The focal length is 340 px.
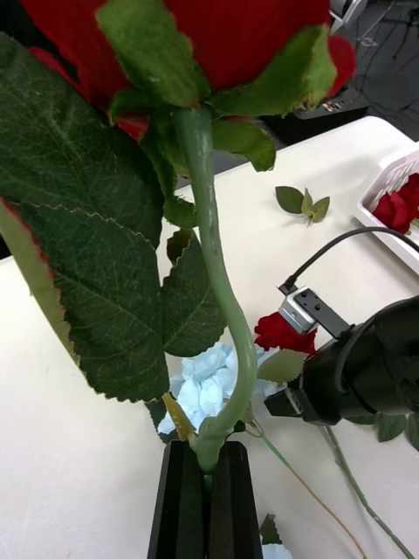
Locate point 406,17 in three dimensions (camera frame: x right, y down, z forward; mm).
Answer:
(2023, -2671, 3456)

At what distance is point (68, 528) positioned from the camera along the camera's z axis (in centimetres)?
32.6

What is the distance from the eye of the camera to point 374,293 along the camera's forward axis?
0.58 m

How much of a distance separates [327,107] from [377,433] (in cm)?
211.3

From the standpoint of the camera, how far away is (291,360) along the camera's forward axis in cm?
33.9

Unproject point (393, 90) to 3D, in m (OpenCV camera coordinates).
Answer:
(1.585, -1.619, 2.891)

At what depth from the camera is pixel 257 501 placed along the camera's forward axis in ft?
1.22

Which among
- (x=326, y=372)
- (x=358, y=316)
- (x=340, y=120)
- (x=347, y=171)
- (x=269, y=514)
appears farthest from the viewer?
(x=340, y=120)

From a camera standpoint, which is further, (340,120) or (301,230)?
(340,120)

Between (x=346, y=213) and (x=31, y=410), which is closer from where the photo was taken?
(x=31, y=410)

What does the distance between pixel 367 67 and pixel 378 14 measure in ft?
3.07

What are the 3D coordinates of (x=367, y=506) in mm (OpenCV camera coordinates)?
(186, 263, 392)

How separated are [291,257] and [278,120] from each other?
1.78 m

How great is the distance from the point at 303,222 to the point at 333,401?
1.265ft

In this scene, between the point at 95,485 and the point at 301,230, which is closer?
the point at 95,485

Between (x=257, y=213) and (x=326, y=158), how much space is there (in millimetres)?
273

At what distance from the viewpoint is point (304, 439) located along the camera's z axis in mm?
420

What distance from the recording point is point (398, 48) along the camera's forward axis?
3428 millimetres

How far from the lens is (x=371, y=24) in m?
3.28

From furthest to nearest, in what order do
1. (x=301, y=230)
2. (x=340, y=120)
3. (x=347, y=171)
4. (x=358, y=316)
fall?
1. (x=340, y=120)
2. (x=347, y=171)
3. (x=301, y=230)
4. (x=358, y=316)

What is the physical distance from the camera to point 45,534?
321 mm

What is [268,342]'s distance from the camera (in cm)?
44.3

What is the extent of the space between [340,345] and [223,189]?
0.41 meters
